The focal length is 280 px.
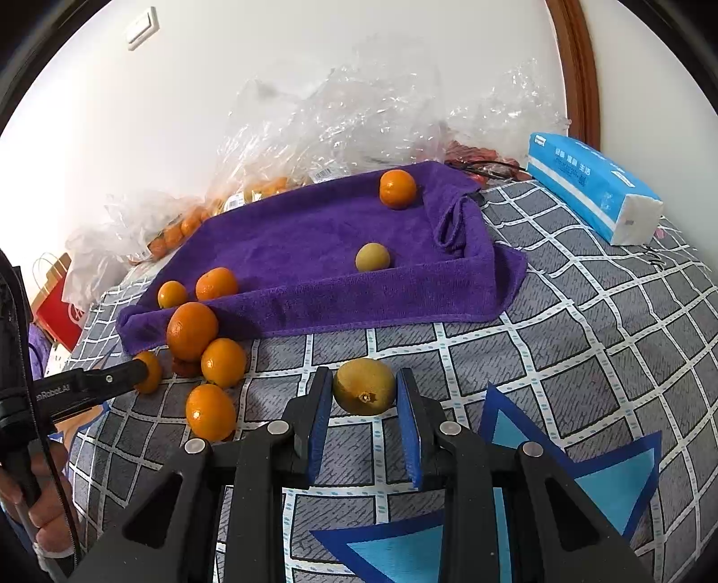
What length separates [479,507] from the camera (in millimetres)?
46

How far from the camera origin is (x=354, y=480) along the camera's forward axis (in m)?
0.108

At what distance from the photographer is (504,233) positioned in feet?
0.710

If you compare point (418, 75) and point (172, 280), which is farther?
point (172, 280)

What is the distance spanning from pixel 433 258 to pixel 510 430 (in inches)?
5.38

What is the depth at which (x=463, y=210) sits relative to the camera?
0.193 metres

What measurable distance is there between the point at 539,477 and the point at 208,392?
0.159 meters

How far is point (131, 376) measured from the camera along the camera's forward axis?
0.146 metres

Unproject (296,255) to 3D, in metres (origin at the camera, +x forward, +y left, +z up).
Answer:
(0.258, 0.065, 0.048)

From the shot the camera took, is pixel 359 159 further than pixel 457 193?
Yes

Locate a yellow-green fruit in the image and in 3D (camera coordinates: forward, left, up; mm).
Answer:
(365, 387), at (108, 0, -33)

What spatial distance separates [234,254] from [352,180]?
6.49 inches

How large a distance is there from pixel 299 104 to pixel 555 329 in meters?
0.437

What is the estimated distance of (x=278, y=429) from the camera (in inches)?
2.97

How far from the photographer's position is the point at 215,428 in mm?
125

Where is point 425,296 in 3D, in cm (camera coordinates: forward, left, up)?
(15.6, -3.5, 0.5)

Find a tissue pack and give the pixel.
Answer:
(593, 189)

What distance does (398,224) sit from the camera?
255mm
